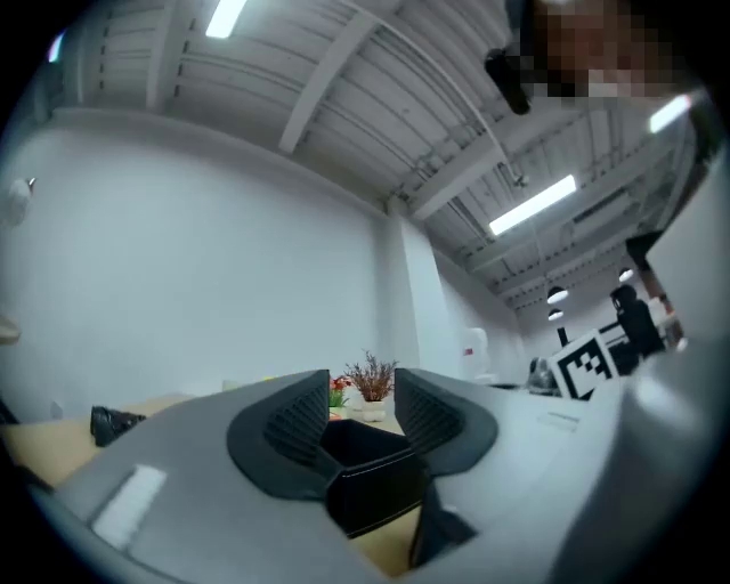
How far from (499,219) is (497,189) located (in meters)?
0.486

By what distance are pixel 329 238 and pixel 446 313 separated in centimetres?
130.0

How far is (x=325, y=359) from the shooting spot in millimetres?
1047

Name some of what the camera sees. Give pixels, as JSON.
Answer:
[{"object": "box", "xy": [371, 479]}]

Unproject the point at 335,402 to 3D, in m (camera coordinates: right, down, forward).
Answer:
(-0.103, 0.397, 0.540)

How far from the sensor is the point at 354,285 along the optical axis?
4.605 ft

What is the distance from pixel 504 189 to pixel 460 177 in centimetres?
110.6

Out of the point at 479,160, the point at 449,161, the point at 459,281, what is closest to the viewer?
the point at 479,160

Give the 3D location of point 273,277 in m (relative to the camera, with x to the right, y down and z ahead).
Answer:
(-0.594, -0.080, 1.030)

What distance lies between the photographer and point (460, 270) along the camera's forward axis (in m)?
3.036

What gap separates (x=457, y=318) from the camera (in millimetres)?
2366

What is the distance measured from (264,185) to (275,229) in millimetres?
472

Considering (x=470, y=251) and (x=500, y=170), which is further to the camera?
(x=470, y=251)

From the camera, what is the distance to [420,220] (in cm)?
215.5

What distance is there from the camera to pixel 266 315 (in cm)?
93.4

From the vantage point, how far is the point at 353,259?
4.941 ft

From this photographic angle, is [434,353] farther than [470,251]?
No

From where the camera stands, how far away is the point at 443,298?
1.655 metres
